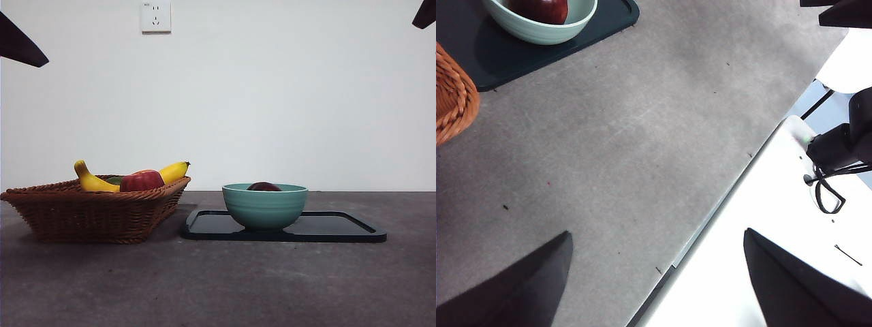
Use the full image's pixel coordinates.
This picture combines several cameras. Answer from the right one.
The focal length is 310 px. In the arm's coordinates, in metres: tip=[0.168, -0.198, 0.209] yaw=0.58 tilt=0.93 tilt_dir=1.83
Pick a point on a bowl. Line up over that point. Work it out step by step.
Bowl: at (538, 30)
Where the gripper would land: (576, 293)
Gap right in the image ≈ -0.079 m
Gap up in the image ≈ 0.238 m
Image right, in the arm's axes = (cos(yaw), sin(yaw)) = (cos(0.58), sin(0.58)) = (0.836, 0.548)
Image up, in the arm's axes = (-sin(yaw), cos(yaw)) = (-0.548, 0.836)
Move = gap right · image right + gap up · image up = -0.079 · (0.836, 0.548) + 0.238 · (-0.548, 0.836) = (-0.196, 0.156) m
New position = tip + move = (0.168, -0.198) + (-0.196, 0.156) = (-0.028, -0.042) m
Distance to move = √((-0.196)² + 0.156²) = 0.251 m
Lined up before moving (within 0.02 m)? 0.251 ≥ 0.02, so no
